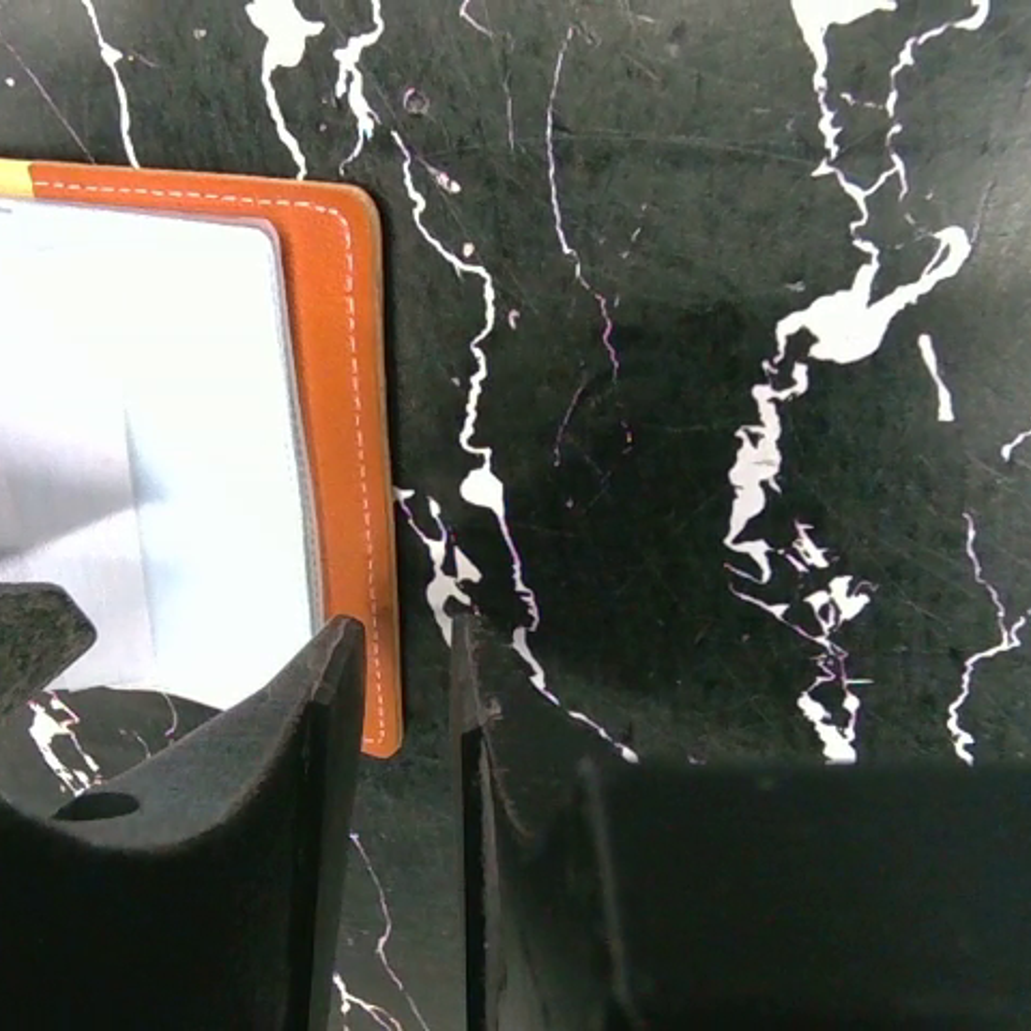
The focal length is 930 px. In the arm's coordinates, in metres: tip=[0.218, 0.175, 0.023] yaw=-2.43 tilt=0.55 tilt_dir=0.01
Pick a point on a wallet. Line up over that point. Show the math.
Wallet: at (48, 355)
Going straight down, the gripper lands at: (431, 598)
Offset right in the picture ≈ -0.060 m
Offset up in the picture ≈ 0.039 m
Picture right, in the arm's axes = (cos(yaw), sin(yaw)) = (cos(-2.43), sin(-2.43)) = (-0.757, -0.653)
Picture up, in the arm's axes = (-sin(yaw), cos(yaw)) = (0.653, -0.757)
Move = offset right * picture right + offset up * picture up = -0.060 * (-0.757, -0.653) + 0.039 * (0.653, -0.757) = (0.071, 0.010) m
Goal = tip + move = (0.218, 0.175) + (0.071, 0.010) = (0.289, 0.185) m
Distance to move = sqrt(0.071^2 + 0.010^2) = 0.072 m
Lined up before moving (within 0.02 m)? 0.072 >= 0.02, so no
